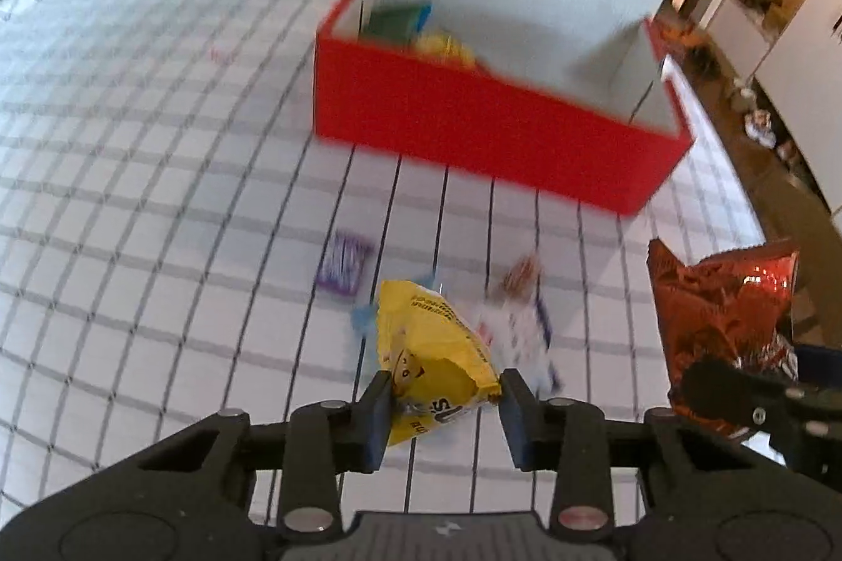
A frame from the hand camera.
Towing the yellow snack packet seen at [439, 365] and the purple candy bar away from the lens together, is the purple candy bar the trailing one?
no

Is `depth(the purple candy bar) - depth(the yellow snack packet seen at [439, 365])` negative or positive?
positive

